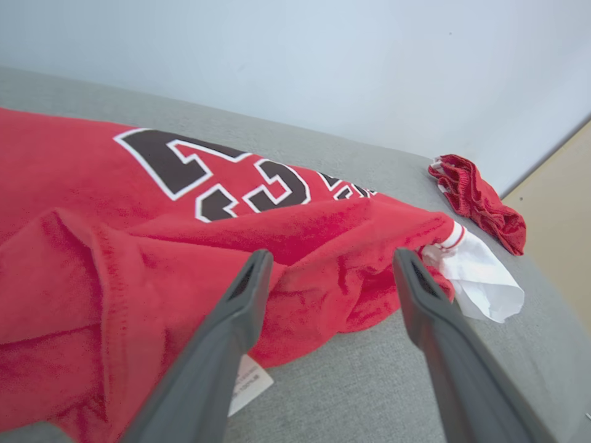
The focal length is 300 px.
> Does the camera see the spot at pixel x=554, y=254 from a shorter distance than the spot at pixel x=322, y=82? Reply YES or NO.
NO
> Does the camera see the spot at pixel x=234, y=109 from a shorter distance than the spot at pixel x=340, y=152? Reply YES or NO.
NO
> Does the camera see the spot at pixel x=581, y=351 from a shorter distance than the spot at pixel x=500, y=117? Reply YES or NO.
YES
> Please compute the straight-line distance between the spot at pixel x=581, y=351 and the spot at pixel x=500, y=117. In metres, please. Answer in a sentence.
The spot at pixel x=581, y=351 and the spot at pixel x=500, y=117 sit about 0.748 m from each other.
